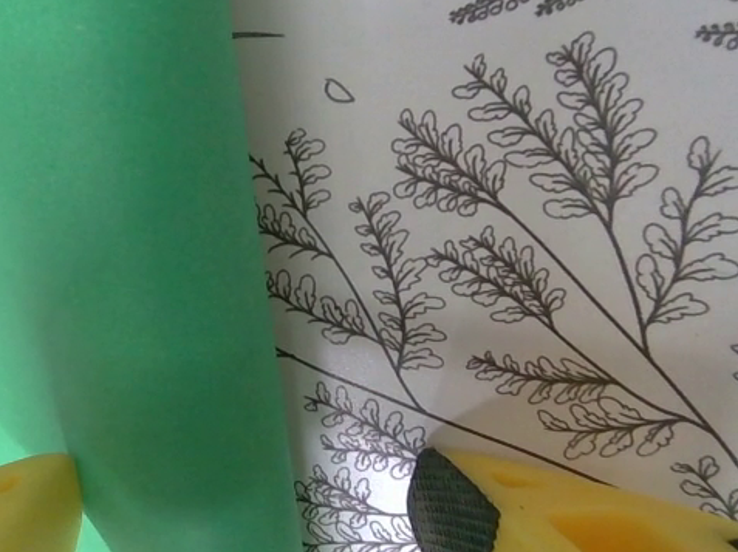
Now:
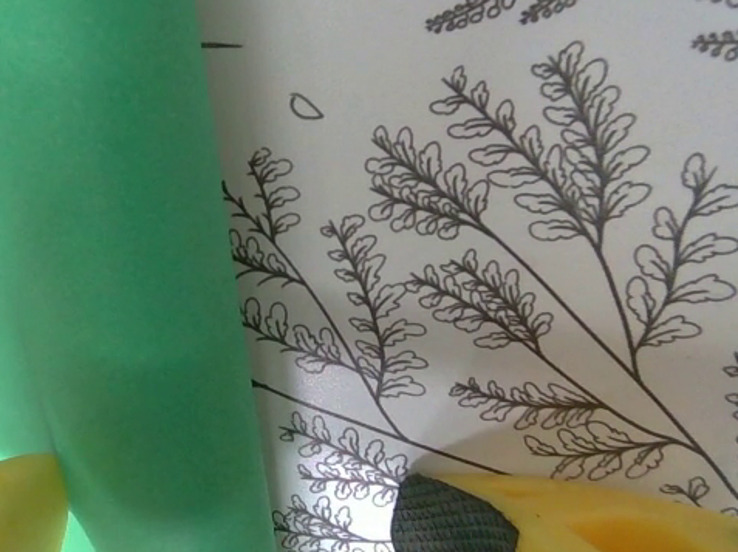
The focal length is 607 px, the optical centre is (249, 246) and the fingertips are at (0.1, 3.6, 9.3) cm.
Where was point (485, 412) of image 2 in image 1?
[500, 385]
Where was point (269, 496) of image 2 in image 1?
[292, 466]
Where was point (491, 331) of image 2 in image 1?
[506, 306]
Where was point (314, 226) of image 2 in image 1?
[343, 202]
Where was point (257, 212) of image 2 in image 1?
[291, 188]
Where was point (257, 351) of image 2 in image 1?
[286, 322]
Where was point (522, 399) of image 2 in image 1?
[536, 373]
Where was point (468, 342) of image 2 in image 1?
[484, 316]
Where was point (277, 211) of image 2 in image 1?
[310, 187]
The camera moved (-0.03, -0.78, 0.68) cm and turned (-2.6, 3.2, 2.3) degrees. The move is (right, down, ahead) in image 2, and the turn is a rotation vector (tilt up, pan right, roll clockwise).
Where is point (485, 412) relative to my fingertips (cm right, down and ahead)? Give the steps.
Match in image 1: (500, 385)
Lens distortion: small
Without the rotation = (500, 385) rotated by (2.6, -3.2, -2.3) degrees = (464, 345)
Disparity in y = 345 − 412 = -67 px
Pixels from centre = 345 − 246 = 99 px
Depth = (focal length × move down − pixels from centre × move ahead) / disparity = (607 × (-0.78) − 99 × 0.68) / (-67) = (-473.46 − 67.32) / (-67) = -540.78 / (-67) = 8.1 cm
Right of the camera = (x − centre x) × depth / focal length = (485 − 249) × 8.1 / 607 = 3.1 cm
Down from the camera = (y − centre y) × depth / focal length = (412 − 246) × 8.1 / 607 = 2.2 cm
Offset = (right, down, depth) − fingertips = (3.1, 2.2, 8.1) − (0.1, 3.6, 9.3) = (3.0, -1.4, -1.2) cm
Would the fingertips close on that exact spot? maybe
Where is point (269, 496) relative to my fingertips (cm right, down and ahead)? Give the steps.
Match in image 1: (292, 466)
Lens distortion: small
Without the rotation = (292, 466) rotated by (2.6, -3.2, -2.3) degrees = (266, 434)
Disparity in y = 434 − 496 = -62 px
Pixels from centre = 434 − 246 = 188 px
Depth = (focal length × move down − pixels from centre × move ahead) / disparity = (607 × (-0.78) − 188 × 0.68) / (-62) = (-473.46 − 127.84) / (-62) = -601.3 / (-62) = 9.7 cm
Right of the camera = (x − centre x) × depth / focal length = (269 − 249) × 9.7 / 607 = 0.3 cm
Down from the camera = (y − centre y) × depth / focal length = (496 − 246) × 9.7 / 607 = 4.0 cm
Offset = (right, down, depth) − fingertips = (0.3, 4.0, 9.7) − (0.1, 3.6, 9.3) = (0.2, 0.4, 0.4) cm
Would the fingertips close on that exact spot? yes
